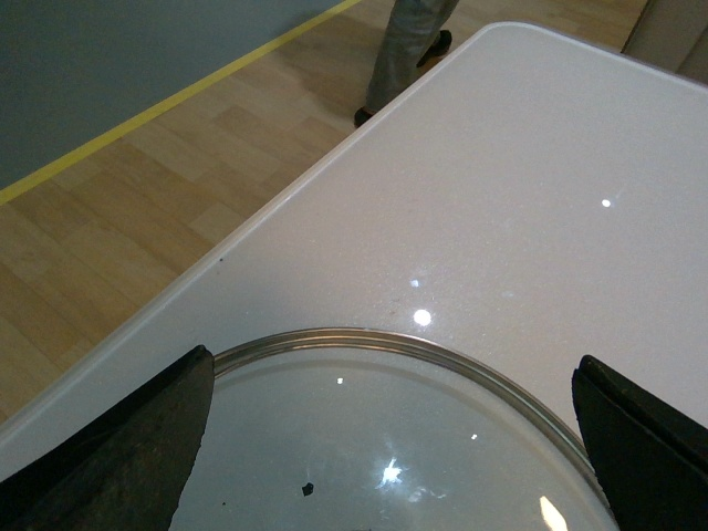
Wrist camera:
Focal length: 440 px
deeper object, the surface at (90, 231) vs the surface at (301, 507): surface at (90, 231)
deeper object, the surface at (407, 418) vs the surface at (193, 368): surface at (407, 418)
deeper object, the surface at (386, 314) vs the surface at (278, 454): surface at (386, 314)
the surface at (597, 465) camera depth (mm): 91
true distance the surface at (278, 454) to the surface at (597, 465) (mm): 149
